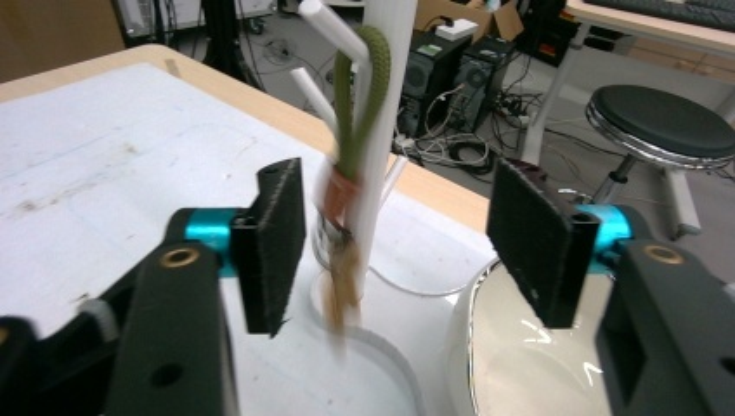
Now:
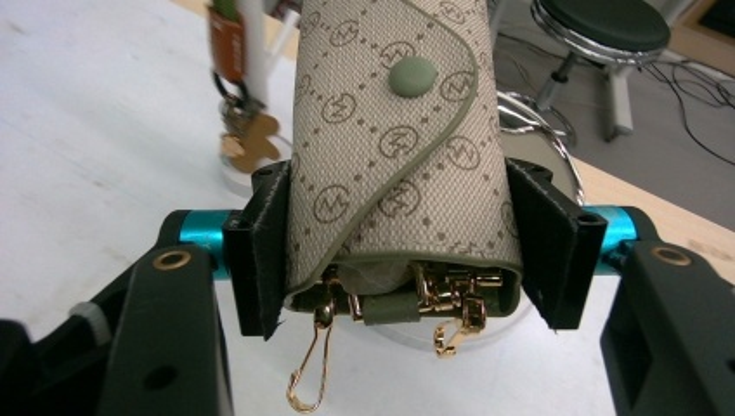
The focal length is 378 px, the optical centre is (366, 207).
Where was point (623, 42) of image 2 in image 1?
[688, 148]
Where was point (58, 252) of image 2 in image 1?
hidden
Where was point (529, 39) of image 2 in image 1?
[576, 134]
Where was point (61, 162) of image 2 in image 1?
hidden
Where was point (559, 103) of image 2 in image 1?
[615, 199]
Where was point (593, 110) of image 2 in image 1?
[652, 206]
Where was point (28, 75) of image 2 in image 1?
[137, 194]
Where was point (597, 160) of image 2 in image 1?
hidden
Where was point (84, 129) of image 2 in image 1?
hidden
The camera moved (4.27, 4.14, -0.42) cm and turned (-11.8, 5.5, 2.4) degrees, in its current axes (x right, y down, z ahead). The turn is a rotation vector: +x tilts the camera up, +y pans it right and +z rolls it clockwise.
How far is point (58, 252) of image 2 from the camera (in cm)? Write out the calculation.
In image 1: hidden, so can't triangulate
Estimated depth ≈ 23.4 cm
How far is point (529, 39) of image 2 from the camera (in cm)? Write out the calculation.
In image 1: (576, 134)
Lens distortion: small
Corrected for the turn = (576, 134) rotated by (11.8, -5.5, -2.4) degrees = (538, 46)
Disparity in x = 538 - 529 = 9 px, too small to triangulate
Estimated depth ≈ 188.4 cm
